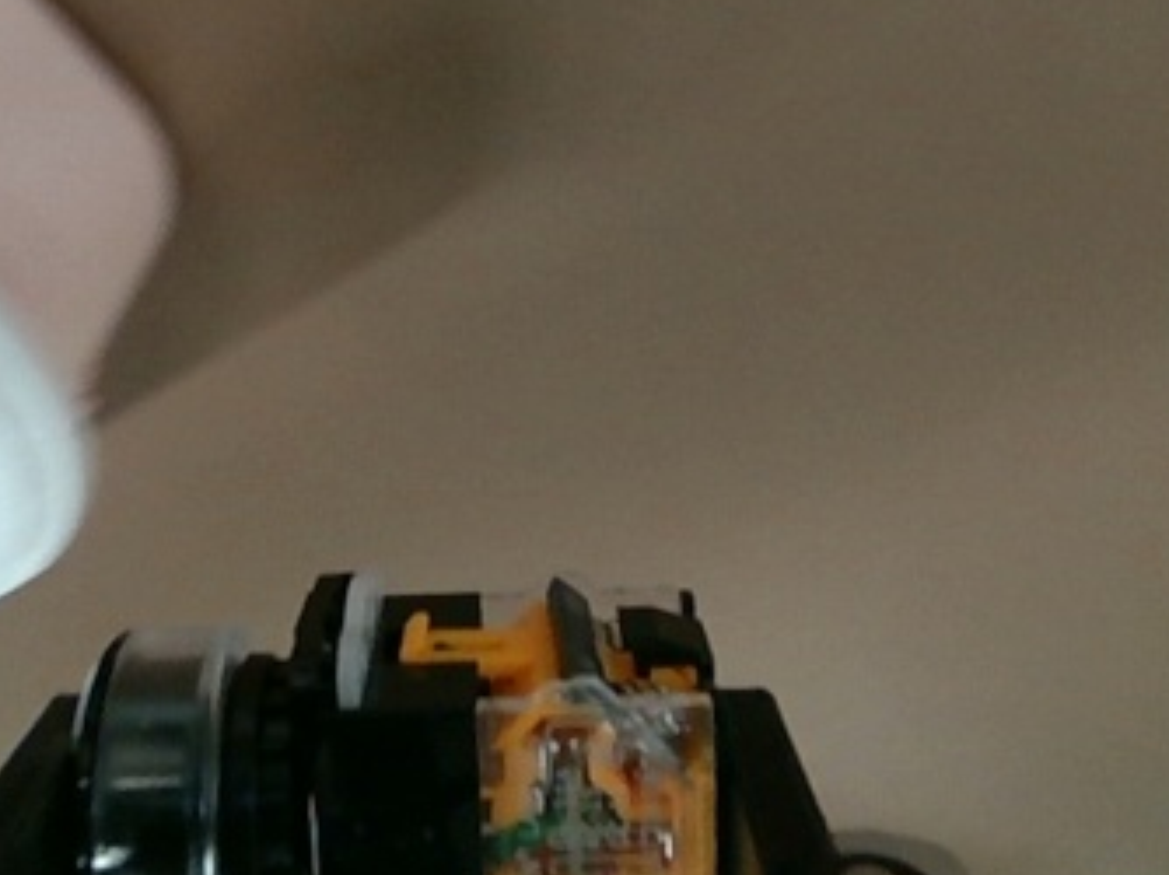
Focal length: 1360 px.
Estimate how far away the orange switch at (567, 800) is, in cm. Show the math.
Actual size ≈ 2.4 cm
Endpoints: (483, 826), (711, 757)
Size in the image = √((711 − 483)² + (826 − 757)²) = 238 px
Depth = focal length × actual size / size in the image = 1360 × 2.4 / 238 = 13.7 cm
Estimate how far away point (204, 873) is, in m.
0.13
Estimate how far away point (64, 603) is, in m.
0.58
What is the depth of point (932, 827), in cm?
56.2
